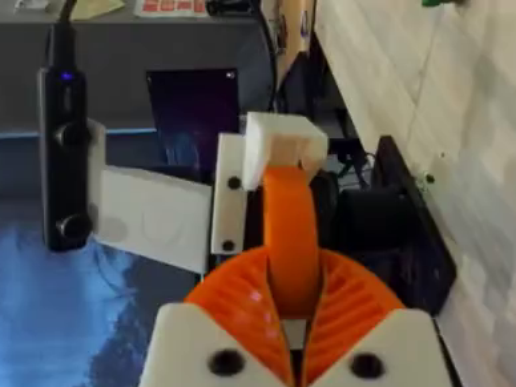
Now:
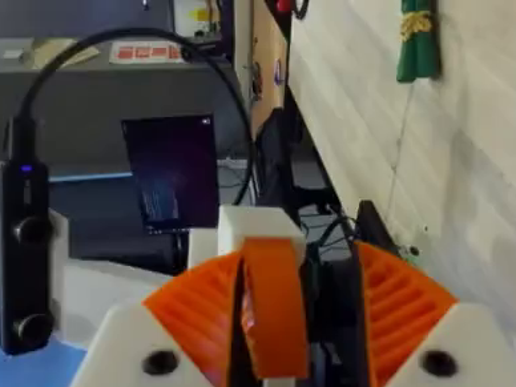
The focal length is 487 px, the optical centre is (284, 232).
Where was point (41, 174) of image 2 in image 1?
[80, 84]
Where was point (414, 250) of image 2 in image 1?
[429, 178]
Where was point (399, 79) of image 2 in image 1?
[424, 3]
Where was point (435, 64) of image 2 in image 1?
out of view
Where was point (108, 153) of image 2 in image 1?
[133, 108]
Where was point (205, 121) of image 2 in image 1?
[229, 75]
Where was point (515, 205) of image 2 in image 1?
out of view
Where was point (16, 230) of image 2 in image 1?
[58, 136]
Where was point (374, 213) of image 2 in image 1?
[393, 147]
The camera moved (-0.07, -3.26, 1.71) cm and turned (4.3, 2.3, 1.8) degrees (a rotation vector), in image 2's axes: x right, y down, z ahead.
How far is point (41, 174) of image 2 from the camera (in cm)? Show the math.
Match in image 1: (80, 84)
Lens distortion: small
Without the rotation = (80, 84) rotated by (-4.3, -2.3, -1.8) degrees = (57, 128)
Parallax in y = 128 − 174 = -46 px
Pixels from centre = 128 − 232 = -104 px
Depth = (focal length × move down − pixels from centre × move ahead) / parallax = (487 × (-3.26) − (-104) × 1.71) / (-46) = (-1587.62 − (-177.84)) / (-46) = -1409.78 / (-46) = 30.6 cm
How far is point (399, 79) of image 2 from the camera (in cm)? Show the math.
Match in image 1: (424, 3)
Lens distortion: small
Without the rotation = (424, 3) rotated by (-4.3, -2.3, -1.8) degrees = (393, 44)
Parallax in y = 44 − 79 = -35 px
Pixels from centre = 44 − 232 = -188 px
Depth = (focal length × move down − pixels from centre × move ahead) / parallax = (487 × (-3.26) − (-188) × 1.71) / (-35) = (-1587.62 − (-321.48)) / (-35) = -1266.14 / (-35) = 36.2 cm
